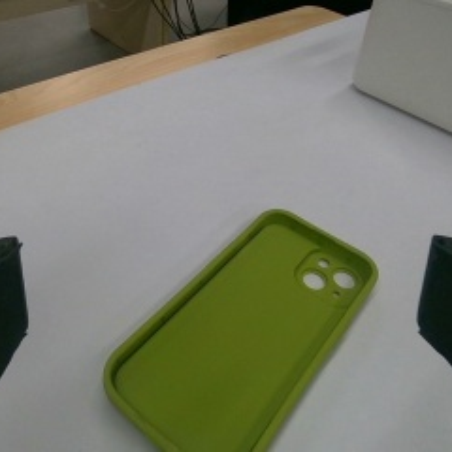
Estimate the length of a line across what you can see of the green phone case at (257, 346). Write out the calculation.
Physical size ≈ 7.6 cm
Endpoints: (191, 280), (302, 391)
Apparent size = √((302 − 191)² + (391 − 280)²) = 157 px
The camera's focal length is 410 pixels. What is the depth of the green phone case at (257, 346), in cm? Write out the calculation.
Distance = focal length × physical size ÷ apparent size = 410 × 7.6 ÷ 157 = 19.8 cm
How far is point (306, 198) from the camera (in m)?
0.287
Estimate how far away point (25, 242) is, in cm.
25.0
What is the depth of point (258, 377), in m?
0.194
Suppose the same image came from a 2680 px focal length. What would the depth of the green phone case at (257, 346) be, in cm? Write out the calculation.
Distance = focal length × physical size ÷ apparent size = 2680 × 7.6 ÷ 157 = 129.7 cm
